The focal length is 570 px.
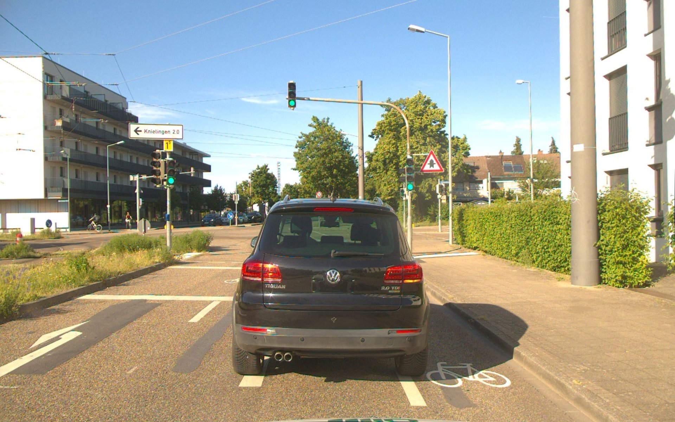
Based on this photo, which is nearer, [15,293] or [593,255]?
[15,293]

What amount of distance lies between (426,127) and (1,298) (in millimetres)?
45135

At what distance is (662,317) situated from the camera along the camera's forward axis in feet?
24.5

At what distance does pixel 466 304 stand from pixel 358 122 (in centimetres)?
4359

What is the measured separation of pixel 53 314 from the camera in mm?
8271

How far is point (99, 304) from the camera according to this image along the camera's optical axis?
9433 millimetres

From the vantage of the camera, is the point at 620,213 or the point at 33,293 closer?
the point at 33,293

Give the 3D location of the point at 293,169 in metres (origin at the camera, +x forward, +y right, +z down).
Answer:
(69.88, -6.08, -4.47)

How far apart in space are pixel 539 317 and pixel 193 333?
4.66m

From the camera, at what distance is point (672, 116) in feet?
47.0

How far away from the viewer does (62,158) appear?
59129 mm

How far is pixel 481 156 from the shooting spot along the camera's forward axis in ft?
254

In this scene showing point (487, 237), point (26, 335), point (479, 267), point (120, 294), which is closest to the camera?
point (26, 335)

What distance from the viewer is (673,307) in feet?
26.7

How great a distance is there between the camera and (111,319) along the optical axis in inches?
314

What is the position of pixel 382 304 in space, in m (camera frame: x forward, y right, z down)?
(4.75, 0.33, 0.77)

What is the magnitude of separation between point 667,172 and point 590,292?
266 inches

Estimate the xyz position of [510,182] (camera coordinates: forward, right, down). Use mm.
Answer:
(72489, 21448, -3043)

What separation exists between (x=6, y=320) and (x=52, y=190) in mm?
53542

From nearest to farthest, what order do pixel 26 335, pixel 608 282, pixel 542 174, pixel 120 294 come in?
pixel 26 335 < pixel 120 294 < pixel 608 282 < pixel 542 174

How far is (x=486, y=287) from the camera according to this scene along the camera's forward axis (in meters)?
10.9

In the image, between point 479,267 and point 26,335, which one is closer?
point 26,335

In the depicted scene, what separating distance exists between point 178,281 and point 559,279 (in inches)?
317
